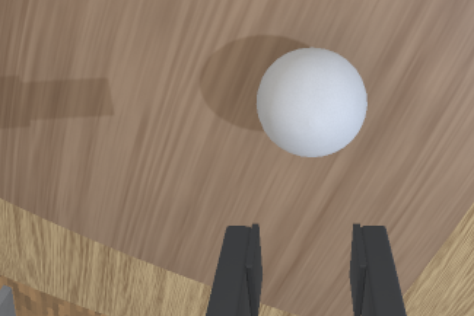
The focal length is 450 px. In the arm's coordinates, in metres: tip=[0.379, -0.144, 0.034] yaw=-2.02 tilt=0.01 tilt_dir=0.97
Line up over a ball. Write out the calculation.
Ball: pixel (311, 102)
Going straight down, the gripper lands at: (307, 133)
Gap right in the picture ≈ 0.002 m
Gap up in the picture ≈ 0.015 m
Picture right, in the arm's axes = (cos(yaw), sin(yaw)) = (cos(-2.02), sin(-2.02)) = (-0.434, -0.901)
Picture up, in the arm's axes = (-sin(yaw), cos(yaw)) = (0.901, -0.434)
Move = gap right * picture right + gap up * picture up = 0.002 * (-0.434, -0.901) + 0.015 * (0.901, -0.434) = (0.013, -0.008) m
New position = tip + move = (0.379, -0.144) + (0.013, -0.008) = (0.392, -0.152) m
Length of the move = sqrt(0.013^2 + (-0.008)^2) = 0.015 m
Already lined up (within 0.02 m)? 0.015 < 0.02, so yes
